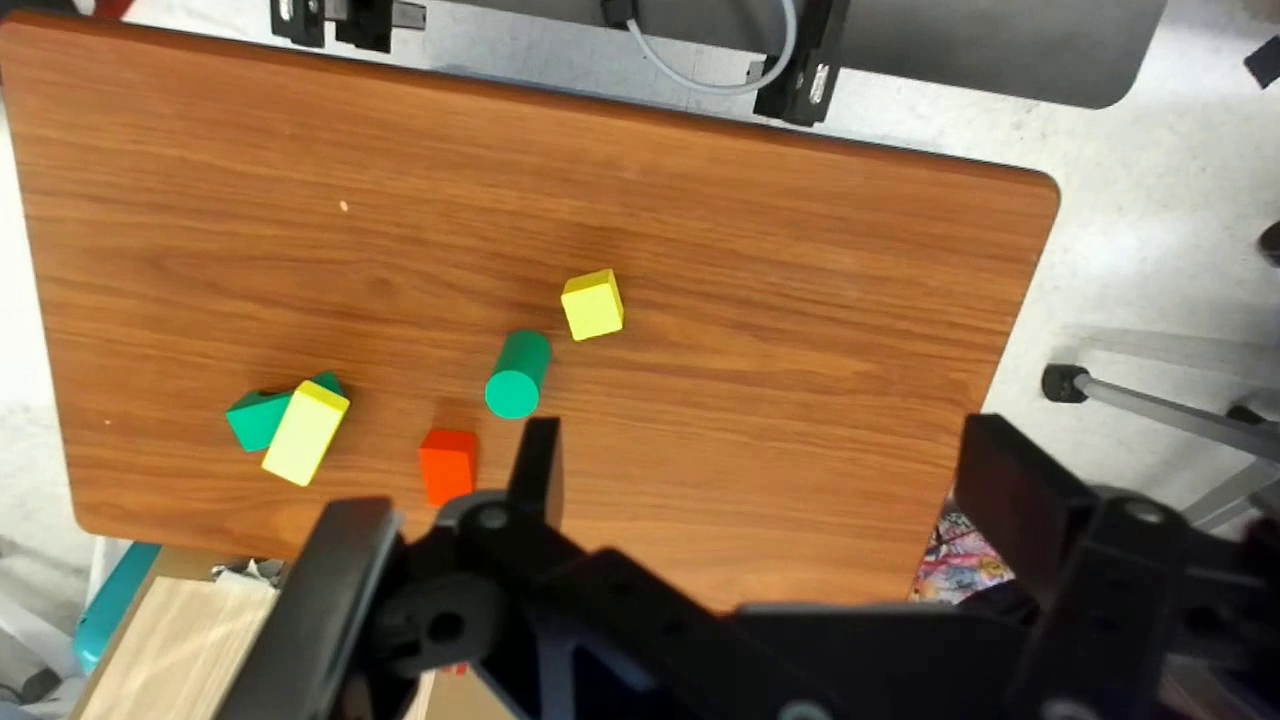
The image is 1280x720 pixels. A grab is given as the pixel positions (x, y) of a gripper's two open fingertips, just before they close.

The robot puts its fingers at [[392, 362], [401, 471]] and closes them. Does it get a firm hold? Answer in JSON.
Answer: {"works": false, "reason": "misses"}

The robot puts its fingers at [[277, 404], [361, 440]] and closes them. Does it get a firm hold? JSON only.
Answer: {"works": true}

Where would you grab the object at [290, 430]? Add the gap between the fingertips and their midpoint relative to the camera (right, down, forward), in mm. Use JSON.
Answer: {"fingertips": [[316, 357], [331, 467]], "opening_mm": 78, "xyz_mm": [-200, 33, 464]}

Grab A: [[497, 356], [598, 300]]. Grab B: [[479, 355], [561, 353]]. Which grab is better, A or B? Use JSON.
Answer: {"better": "B", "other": "finger_hits_object"}

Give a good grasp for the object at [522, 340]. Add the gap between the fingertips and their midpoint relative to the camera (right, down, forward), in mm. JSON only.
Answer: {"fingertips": [[481, 353], [558, 387]], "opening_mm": 48, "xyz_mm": [-69, 5, 423]}

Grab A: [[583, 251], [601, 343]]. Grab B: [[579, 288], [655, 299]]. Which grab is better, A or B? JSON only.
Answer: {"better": "A", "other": "finger_hits_object"}

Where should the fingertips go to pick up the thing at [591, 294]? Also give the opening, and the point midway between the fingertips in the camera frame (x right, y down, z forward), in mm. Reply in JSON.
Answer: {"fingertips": [[570, 240], [617, 354]], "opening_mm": 75, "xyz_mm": [-27, -37, 434]}

